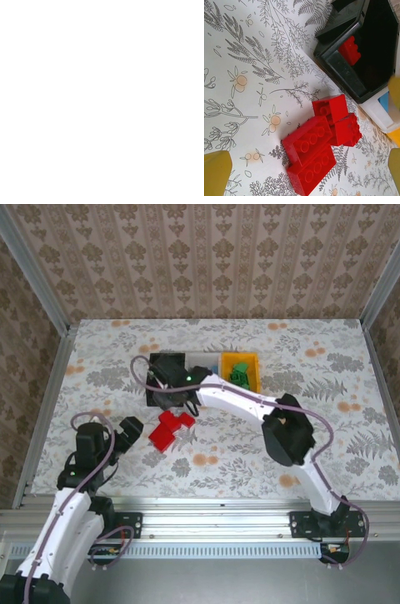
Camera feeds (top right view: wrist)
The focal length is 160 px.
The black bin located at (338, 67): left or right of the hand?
right
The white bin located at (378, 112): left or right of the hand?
right
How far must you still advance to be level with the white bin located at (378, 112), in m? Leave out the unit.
0.180
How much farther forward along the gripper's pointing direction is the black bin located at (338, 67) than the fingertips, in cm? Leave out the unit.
14.7
